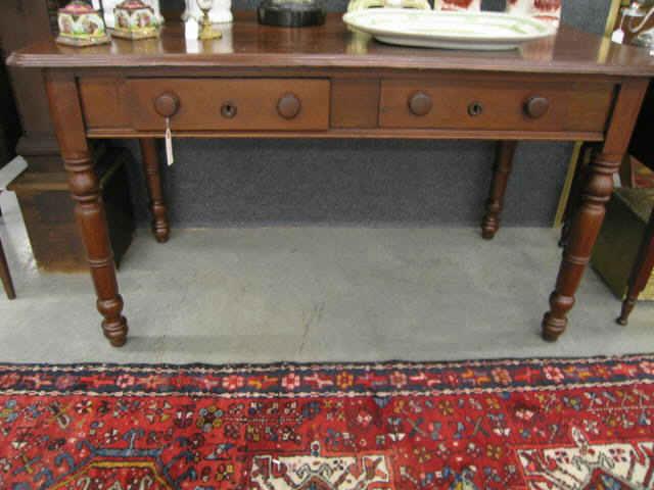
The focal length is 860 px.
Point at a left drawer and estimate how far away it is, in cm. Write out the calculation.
Position in the image: (228, 103)
Edges: (128, 103), (328, 105)
Apparent size = √((328 - 128)² + (105 - 103)²) = 200 px
Physical size ≈ 42.5 cm
Distance from the camera = focal length · physical size / apparent size = 860 · 42.5 / 200 = 182.8 cm
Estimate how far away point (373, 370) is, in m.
2.079
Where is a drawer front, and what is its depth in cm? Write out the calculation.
Position in the image: (496, 106)
Edges: (381, 104), (608, 106)
Apparent size = √((608 - 381)² + (106 - 104)²) = 227 px
Physical size ≈ 49.0 cm
Distance from the camera = focal length · physical size / apparent size = 860 · 49.0 / 227 = 185.6 cm
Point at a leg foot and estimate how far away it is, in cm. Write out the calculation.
Position in the image: (113, 321)
Edges: (109, 299), (119, 346)
Apparent size = √((119 - 109)² + (346 - 299)²) = 48 px
Physical size ≈ 11.6 cm
Distance from the camera = focal length · physical size / apparent size = 860 · 11.6 / 48 = 207.8 cm
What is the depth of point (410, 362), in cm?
210.4
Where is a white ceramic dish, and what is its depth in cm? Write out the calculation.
Position in the image: (448, 29)
Edges: (343, 20), (554, 33)
Apparent size = √((554 - 343)² + (33 - 20)²) = 211 px
Physical size ≈ 48.2 cm
Distance from the camera = focal length · physical size / apparent size = 860 · 48.2 / 211 = 196.5 cm
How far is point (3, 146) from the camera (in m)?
2.629
